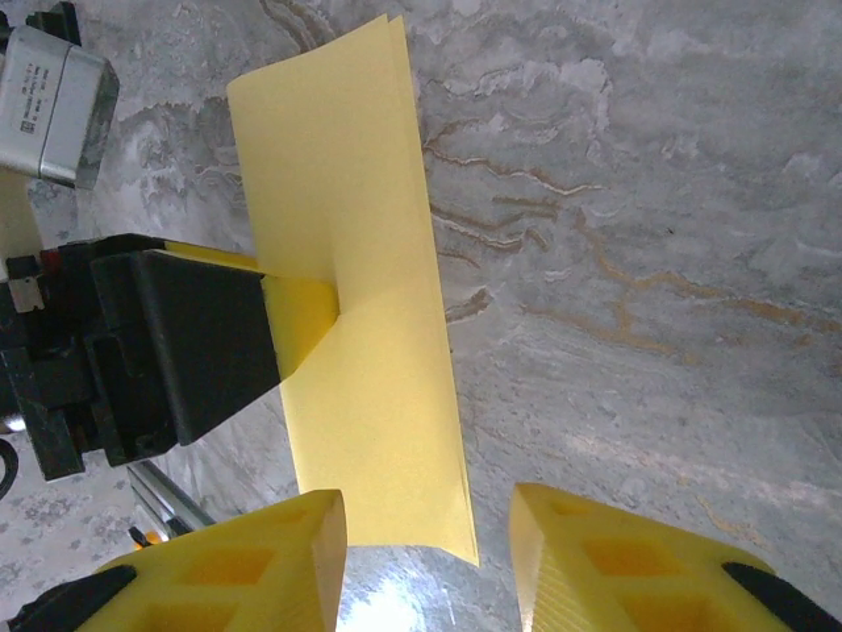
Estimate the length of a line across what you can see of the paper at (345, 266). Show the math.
Physical size ≈ 20.6 cm
Edges: (314, 51), (385, 543)
Apparent size = √((385 − 314)² + (543 − 51)²) = 497 px
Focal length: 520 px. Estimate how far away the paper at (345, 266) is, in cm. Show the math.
Depth = focal length × physical size ÷ apparent size = 520 × 20.6 ÷ 497 = 21.6 cm
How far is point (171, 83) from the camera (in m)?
0.312
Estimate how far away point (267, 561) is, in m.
0.068
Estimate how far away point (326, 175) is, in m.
0.199
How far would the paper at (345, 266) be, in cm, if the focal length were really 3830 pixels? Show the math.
Depth = focal length × physical size ÷ apparent size = 3830 × 20.6 ÷ 497 = 158.7 cm
